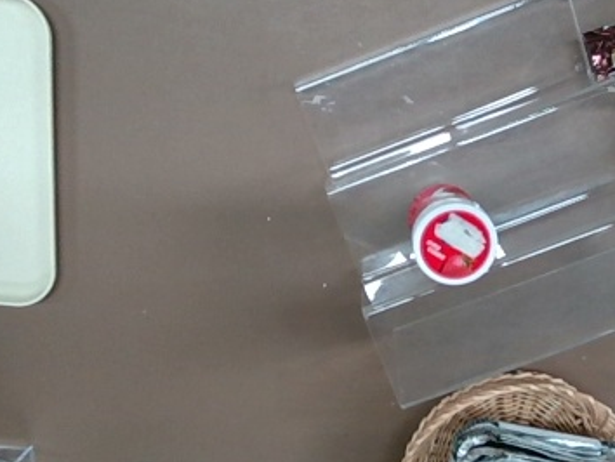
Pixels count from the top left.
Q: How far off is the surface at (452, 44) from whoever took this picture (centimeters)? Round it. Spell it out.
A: Fifty-four centimetres.
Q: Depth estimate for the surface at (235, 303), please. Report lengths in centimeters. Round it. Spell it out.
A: Sixty-two centimetres.
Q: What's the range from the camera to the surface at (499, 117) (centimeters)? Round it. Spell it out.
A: Fifty-five centimetres.
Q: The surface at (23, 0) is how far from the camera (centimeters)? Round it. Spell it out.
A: Fifty-eight centimetres.
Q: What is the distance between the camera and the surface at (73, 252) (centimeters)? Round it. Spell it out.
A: Sixty-three centimetres.
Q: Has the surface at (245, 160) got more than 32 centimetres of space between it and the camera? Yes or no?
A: Yes.
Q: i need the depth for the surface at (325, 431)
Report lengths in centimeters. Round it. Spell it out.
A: Sixty-four centimetres.
